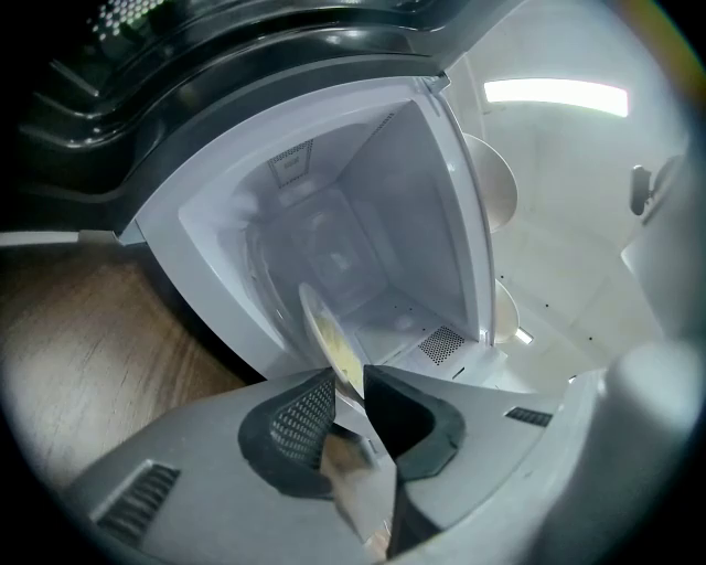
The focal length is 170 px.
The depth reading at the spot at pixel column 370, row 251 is 370 mm.
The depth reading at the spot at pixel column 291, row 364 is 111 mm.
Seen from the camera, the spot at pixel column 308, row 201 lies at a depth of 310 mm.
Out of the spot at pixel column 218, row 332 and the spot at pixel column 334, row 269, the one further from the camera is the spot at pixel column 334, row 269.
